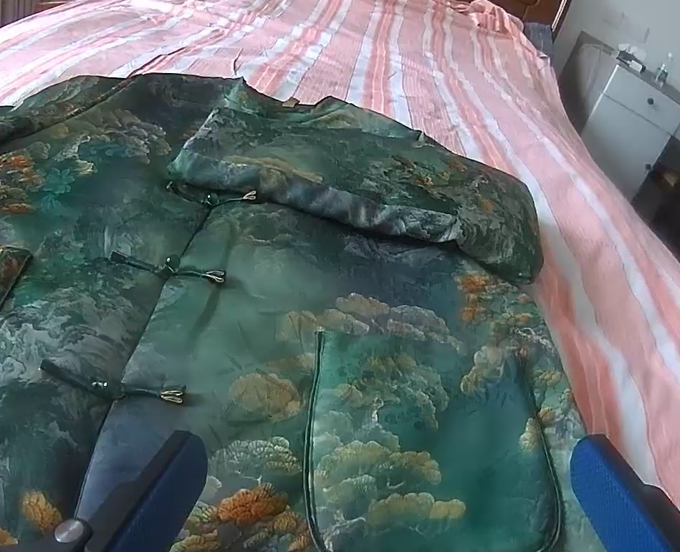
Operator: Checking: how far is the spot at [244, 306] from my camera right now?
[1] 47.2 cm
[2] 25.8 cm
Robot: 2
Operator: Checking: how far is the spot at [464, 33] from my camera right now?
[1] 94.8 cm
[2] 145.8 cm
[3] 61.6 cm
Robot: 2
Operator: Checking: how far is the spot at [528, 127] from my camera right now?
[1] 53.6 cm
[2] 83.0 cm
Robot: 2
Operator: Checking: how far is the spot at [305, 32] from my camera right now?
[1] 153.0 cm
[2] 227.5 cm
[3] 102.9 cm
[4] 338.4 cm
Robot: 3
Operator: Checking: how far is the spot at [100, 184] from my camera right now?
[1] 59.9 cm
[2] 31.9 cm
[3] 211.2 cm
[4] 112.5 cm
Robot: 2
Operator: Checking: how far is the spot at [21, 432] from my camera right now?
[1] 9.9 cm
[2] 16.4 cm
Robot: 2
